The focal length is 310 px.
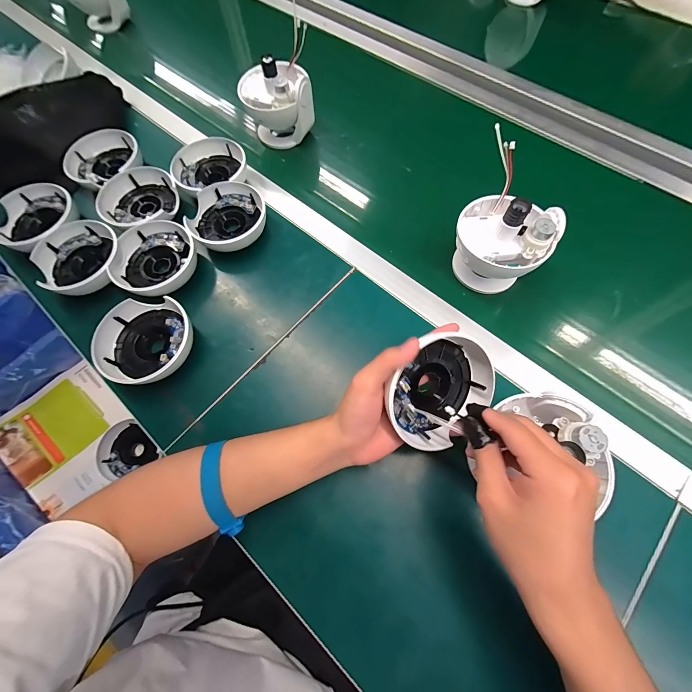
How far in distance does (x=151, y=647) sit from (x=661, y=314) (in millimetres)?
1001

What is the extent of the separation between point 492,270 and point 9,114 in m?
0.783

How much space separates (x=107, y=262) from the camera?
42.6 centimetres

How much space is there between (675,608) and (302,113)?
0.789m

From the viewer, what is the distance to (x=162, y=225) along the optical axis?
462mm

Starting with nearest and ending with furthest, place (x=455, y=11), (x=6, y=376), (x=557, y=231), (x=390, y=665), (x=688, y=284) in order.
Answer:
(x=390, y=665)
(x=557, y=231)
(x=6, y=376)
(x=688, y=284)
(x=455, y=11)

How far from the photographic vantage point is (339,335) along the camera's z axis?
42.1 centimetres

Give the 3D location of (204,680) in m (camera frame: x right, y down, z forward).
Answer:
(-0.129, 0.304, 0.280)

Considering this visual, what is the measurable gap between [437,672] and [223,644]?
23.7 centimetres

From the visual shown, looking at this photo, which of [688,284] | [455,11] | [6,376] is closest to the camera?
[6,376]

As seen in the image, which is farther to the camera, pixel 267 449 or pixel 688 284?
pixel 688 284

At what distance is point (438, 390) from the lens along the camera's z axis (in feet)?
1.089

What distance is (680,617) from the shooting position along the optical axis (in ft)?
0.983

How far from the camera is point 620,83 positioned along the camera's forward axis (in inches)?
45.11

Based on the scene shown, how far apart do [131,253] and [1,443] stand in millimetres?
472

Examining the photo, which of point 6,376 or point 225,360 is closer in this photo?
point 225,360

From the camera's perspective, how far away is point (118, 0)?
2.286 ft

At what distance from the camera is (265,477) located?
11.68 inches

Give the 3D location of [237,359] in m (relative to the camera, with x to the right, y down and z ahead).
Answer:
(-0.144, 0.018, 0.409)

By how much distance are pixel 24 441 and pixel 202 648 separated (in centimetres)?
56.1

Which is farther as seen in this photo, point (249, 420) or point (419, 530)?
point (249, 420)

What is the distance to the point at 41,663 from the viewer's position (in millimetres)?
198

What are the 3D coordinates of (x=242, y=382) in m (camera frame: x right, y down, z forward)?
(-0.134, 0.047, 0.399)
